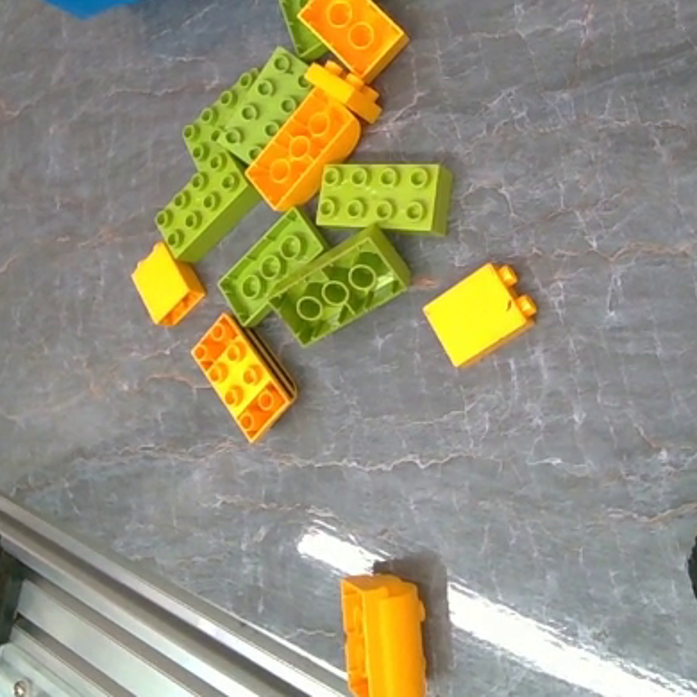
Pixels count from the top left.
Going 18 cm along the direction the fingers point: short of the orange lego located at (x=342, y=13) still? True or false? true
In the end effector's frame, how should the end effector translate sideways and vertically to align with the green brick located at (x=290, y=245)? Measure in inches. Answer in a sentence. Aligning the claw with the green brick located at (x=290, y=245) in the gripper's own frame takes 1 in to the left and 3 in down.
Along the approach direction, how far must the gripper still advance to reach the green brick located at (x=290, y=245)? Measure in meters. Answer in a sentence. Moving straight along its axis, the tool tip reaches the level of the green brick located at (x=290, y=245) after 0.27 m.
